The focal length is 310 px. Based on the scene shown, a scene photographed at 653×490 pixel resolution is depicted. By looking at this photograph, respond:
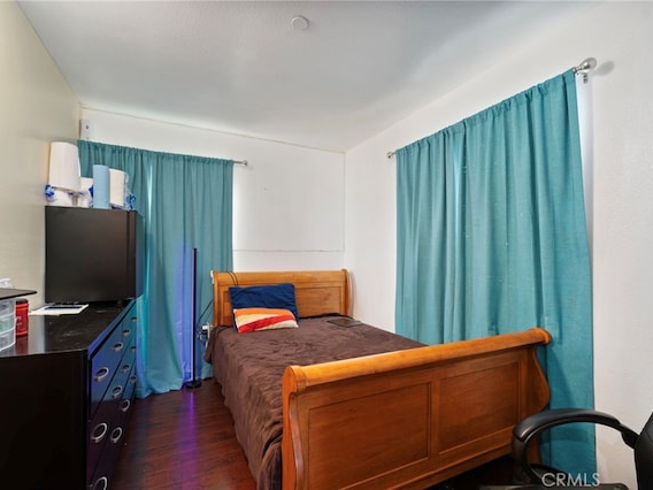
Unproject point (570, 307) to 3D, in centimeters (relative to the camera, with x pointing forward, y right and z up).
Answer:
(165, 128, -33)

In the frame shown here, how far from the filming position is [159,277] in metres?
2.87

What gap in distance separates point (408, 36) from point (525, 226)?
129 cm

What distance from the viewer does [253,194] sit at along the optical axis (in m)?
3.38

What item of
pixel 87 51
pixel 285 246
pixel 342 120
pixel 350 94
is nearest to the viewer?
pixel 87 51

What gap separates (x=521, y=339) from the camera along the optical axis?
164cm

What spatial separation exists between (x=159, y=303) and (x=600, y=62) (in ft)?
11.5

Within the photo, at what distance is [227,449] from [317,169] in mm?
2903

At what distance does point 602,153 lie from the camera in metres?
1.57

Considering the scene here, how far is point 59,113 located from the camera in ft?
7.02

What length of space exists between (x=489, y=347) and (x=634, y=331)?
0.63 meters

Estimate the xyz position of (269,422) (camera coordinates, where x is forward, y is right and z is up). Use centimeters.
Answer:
(140, -26, -80)

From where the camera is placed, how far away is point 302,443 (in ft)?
3.83

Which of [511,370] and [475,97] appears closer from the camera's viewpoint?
[511,370]

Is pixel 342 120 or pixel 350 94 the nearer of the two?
pixel 350 94

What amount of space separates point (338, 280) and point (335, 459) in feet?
8.01

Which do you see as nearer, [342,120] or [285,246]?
[342,120]

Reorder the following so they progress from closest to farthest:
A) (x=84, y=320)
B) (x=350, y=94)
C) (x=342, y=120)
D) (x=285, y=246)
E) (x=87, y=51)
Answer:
(x=84, y=320), (x=87, y=51), (x=350, y=94), (x=342, y=120), (x=285, y=246)

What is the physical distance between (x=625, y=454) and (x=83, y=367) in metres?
2.32

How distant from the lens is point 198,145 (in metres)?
3.14

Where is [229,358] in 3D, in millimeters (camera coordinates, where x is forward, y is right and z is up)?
(2287, -725, -842)

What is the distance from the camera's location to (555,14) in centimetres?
165

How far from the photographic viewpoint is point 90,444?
116cm
